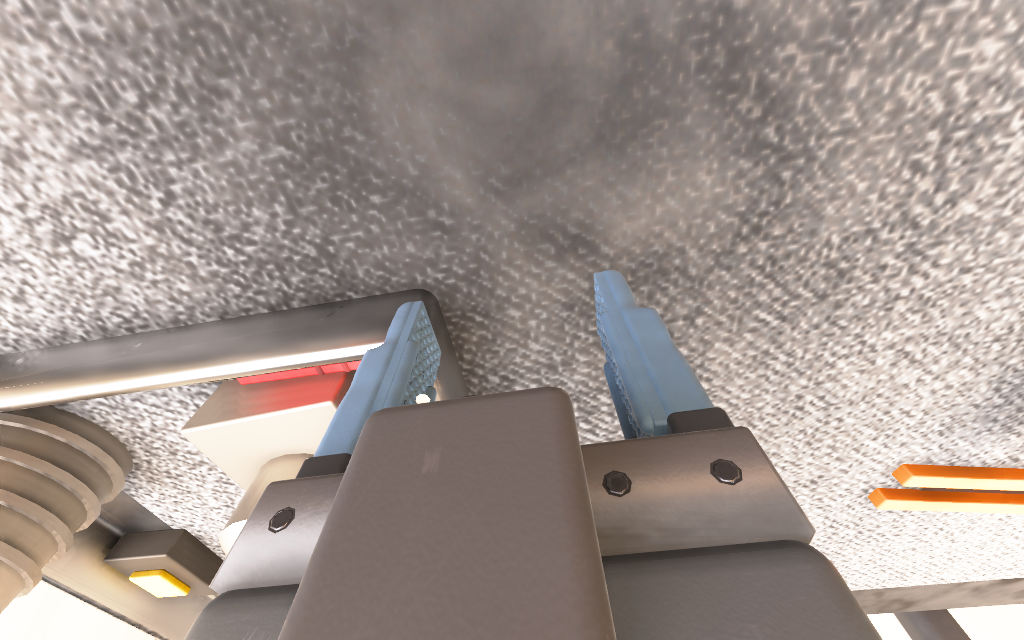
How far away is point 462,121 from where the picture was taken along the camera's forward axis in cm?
15.9

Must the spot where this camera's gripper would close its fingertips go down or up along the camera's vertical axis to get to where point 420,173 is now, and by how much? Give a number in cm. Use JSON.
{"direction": "up", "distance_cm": 6.3}

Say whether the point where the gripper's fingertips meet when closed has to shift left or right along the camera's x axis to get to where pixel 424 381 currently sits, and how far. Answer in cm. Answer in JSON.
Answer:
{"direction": "left", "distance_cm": 3.3}

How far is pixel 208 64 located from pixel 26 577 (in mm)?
305

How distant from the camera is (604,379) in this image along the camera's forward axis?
0.792 ft

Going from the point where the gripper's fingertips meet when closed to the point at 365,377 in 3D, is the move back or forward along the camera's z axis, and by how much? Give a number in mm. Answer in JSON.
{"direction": "back", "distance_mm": 41}

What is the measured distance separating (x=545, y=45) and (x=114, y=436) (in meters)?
0.37

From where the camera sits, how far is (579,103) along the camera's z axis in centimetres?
15.5

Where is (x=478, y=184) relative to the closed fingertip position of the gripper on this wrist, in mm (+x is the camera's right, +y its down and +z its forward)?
(-15, -59, 15)

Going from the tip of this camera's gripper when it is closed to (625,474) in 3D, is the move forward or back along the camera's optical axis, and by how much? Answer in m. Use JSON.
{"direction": "back", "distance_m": 0.093}

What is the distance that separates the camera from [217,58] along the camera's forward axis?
14.6cm

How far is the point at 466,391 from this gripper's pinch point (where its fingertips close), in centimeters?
10.0

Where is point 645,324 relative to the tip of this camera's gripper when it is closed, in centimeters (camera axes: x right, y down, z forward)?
(4.0, 0.3, -4.5)

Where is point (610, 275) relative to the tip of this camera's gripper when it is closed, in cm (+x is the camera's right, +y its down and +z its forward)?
(3.6, -1.5, -1.7)

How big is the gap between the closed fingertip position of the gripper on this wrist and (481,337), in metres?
0.07

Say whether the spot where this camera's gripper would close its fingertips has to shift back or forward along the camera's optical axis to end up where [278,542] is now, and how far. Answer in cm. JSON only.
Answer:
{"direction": "back", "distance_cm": 9.2}

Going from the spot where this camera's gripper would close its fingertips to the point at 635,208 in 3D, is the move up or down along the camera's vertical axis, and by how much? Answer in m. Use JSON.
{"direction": "up", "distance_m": 0.051}

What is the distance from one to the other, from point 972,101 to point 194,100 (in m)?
0.32

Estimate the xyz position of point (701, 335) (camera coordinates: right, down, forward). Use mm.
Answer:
(110, 9, 222)

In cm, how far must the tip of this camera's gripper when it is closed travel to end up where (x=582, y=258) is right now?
5.8
